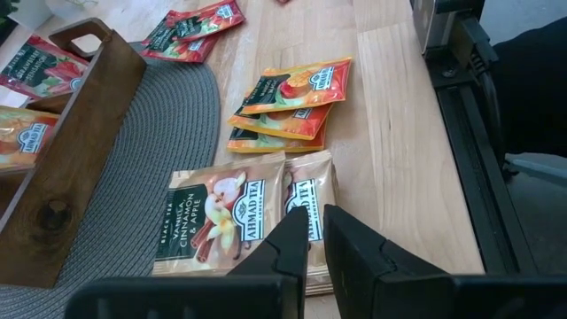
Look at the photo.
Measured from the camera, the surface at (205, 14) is 320 millimeters away.
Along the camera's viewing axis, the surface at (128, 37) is 382 millimeters out.
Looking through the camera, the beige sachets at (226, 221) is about 144 millimeters away.
